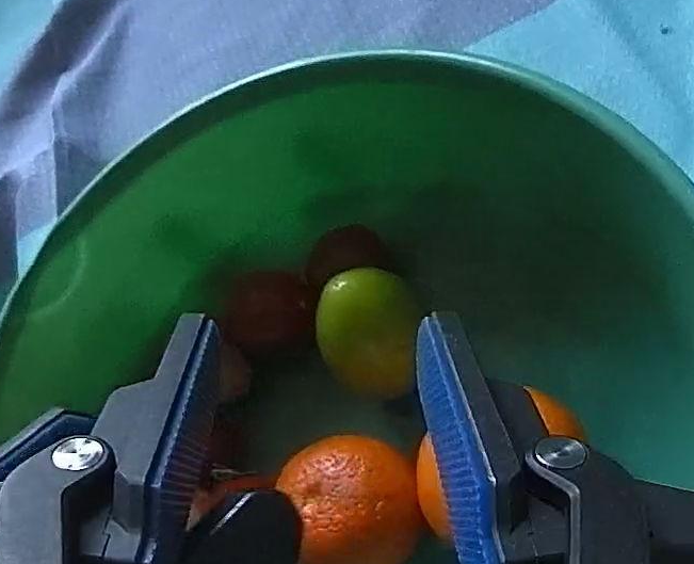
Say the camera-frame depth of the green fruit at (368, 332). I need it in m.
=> 0.181
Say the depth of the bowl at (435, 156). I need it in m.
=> 0.183
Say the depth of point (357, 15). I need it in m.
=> 0.265
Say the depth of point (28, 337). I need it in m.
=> 0.187
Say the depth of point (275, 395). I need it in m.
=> 0.220
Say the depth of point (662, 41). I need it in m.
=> 0.207
